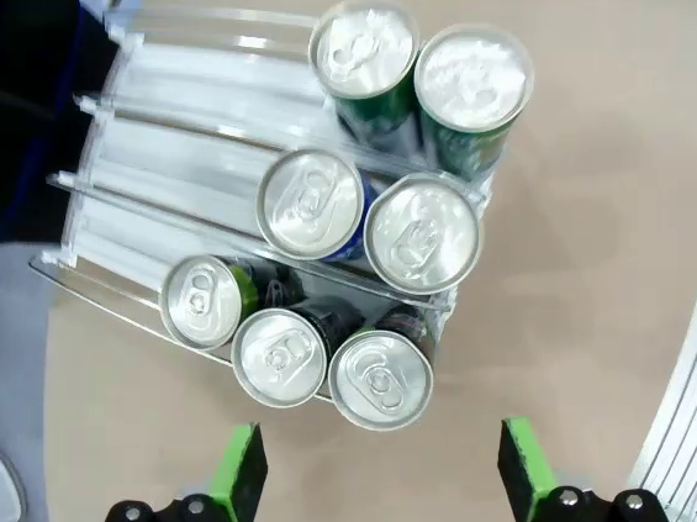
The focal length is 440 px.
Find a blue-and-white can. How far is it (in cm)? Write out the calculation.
Location: (316, 198)
Edge pixels: (303, 260), (326, 151)
Size in the image = √((326 − 303)² + (260 − 151)²) = 111 px
True size ≈ 5.1 cm
Depth = focal length × true size / size in the image = 440 × 5.1 / 111 = 20.2 cm
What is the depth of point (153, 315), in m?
0.367
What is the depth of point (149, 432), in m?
0.378
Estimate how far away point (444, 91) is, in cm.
18.2
